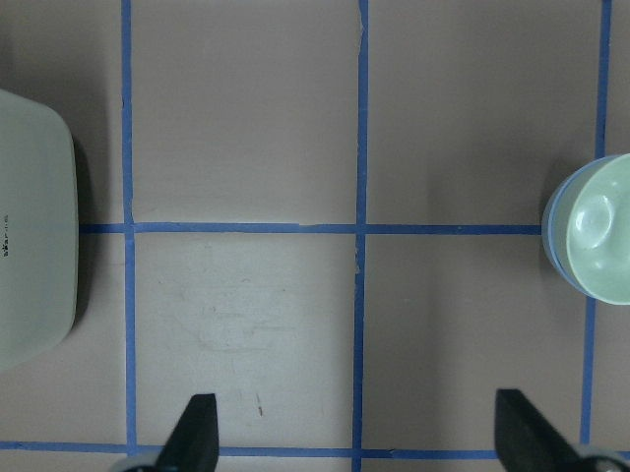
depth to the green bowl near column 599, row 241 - 45.4 centimeters.
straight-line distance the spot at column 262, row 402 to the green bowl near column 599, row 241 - 38.2 centimeters.
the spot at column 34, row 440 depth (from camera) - 49.1 centimeters.
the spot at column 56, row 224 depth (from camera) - 42.4 centimeters.
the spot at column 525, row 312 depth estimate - 47.5 centimeters.
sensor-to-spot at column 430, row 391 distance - 48.1 centimeters.
